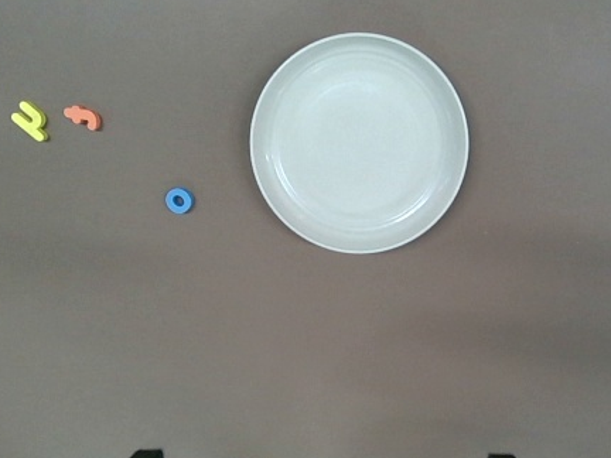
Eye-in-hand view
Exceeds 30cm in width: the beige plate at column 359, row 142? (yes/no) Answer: No
